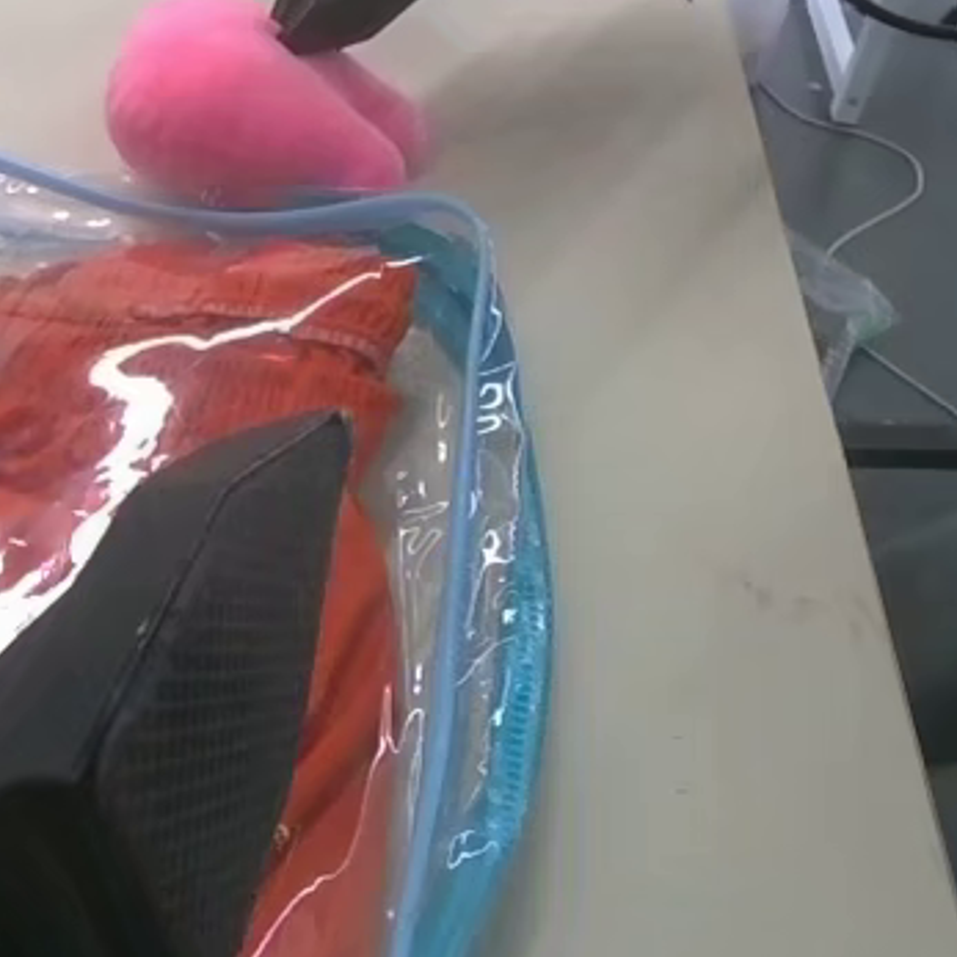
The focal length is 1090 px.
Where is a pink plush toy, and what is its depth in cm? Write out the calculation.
Pixel: (219, 114)
Edges: (121, 49), (395, 186)
Span in the image = sqrt((395 - 121)**2 + (186 - 49)**2) = 306 px
Physical span ~ 8.4 cm
Depth = focal length * physical span / span in the image = 1090 * 8.4 / 306 = 29.9 cm
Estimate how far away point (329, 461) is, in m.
0.095
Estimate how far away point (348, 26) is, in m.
0.324
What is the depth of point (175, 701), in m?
0.063
